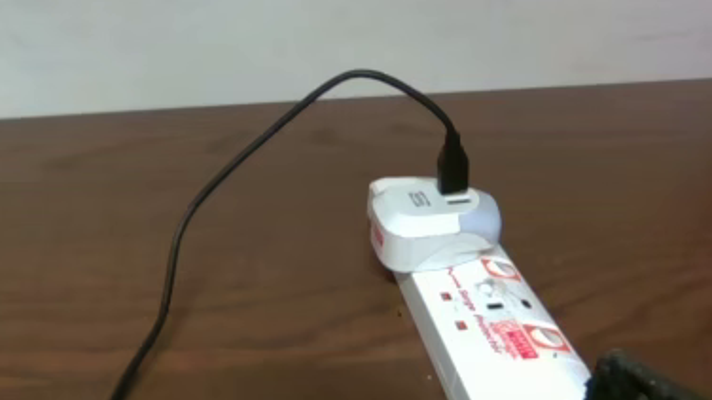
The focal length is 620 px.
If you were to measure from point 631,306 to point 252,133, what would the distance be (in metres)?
0.331

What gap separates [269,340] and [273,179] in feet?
0.588

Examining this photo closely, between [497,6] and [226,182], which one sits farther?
[497,6]

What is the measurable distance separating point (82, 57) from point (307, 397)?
41.6 centimetres

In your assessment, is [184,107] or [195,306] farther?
[184,107]

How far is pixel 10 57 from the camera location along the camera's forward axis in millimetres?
539

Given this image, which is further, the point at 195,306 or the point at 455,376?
the point at 195,306

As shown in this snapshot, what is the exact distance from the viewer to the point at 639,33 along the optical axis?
26.39 inches

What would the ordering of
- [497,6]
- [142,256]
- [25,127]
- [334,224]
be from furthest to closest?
[497,6] → [25,127] → [334,224] → [142,256]

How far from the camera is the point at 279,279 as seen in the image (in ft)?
1.261

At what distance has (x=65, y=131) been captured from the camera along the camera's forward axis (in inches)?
21.61

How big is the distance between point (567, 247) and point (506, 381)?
0.165 meters

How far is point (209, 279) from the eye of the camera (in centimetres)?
38.0

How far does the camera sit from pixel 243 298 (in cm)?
36.6

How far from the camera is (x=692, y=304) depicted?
1.286ft

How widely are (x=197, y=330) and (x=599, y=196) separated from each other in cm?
31.8

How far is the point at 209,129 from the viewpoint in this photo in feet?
1.839

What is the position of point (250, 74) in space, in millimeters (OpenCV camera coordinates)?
(-105, -124, 603)

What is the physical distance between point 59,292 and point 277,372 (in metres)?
0.150

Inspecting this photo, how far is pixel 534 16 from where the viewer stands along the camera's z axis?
63.5 centimetres

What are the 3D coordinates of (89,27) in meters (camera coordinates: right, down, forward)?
(-0.248, -0.162, 0.543)

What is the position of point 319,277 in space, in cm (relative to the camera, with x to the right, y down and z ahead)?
(-2.4, 4.9, 38.7)

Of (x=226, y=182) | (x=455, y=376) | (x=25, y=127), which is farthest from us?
(x=25, y=127)
